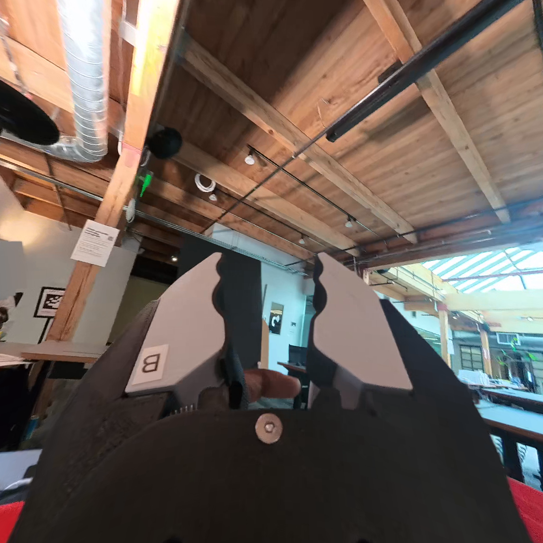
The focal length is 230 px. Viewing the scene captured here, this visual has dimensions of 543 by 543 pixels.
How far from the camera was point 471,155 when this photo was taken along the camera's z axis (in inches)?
94.24

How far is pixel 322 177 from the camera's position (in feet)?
11.384

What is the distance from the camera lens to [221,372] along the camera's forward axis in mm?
71

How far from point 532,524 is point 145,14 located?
2.595 metres

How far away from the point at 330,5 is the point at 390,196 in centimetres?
255.9

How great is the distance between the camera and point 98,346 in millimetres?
1952

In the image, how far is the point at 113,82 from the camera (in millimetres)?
2512

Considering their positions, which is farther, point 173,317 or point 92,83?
point 92,83

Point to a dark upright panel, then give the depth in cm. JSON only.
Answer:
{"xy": [243, 296], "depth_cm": 74.5}

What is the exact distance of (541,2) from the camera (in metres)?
1.526

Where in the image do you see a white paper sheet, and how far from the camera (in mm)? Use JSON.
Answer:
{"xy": [94, 247], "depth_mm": 2351}

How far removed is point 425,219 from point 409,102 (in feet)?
7.717

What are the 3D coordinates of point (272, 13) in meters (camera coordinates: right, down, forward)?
(0.008, -2.039, 1.800)

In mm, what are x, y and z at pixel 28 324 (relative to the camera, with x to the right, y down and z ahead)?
(-5187, 1133, 4867)

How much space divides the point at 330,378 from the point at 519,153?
4.043 metres

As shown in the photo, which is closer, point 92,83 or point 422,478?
point 422,478

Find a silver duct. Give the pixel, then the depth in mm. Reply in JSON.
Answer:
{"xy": [85, 79], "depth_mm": 1697}

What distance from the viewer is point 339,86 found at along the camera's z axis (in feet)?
7.318

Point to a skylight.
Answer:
(481, 270)

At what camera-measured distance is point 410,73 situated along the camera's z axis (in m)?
1.692

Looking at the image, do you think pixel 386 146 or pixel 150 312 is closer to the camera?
pixel 150 312

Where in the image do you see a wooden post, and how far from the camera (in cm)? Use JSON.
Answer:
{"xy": [117, 188], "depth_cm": 255.5}
